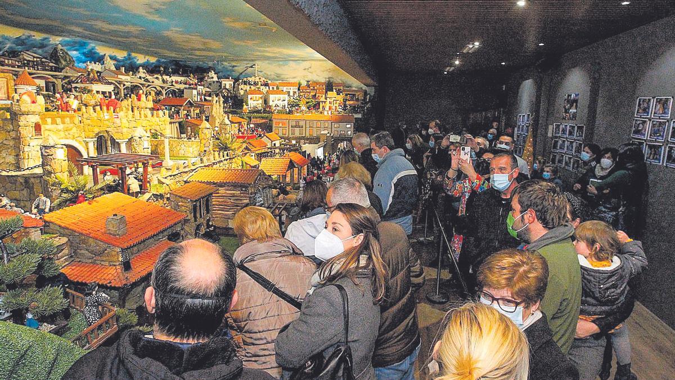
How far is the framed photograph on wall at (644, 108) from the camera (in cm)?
588.1
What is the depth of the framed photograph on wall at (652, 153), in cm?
557.4
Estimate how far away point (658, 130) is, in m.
5.488
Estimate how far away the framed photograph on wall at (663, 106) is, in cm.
540.2
